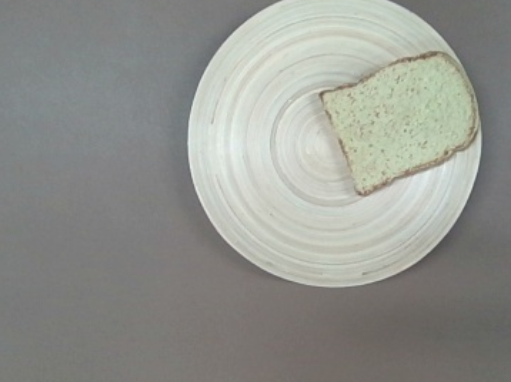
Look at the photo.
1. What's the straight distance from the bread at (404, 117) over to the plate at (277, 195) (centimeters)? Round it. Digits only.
16
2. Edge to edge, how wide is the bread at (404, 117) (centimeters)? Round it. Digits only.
14
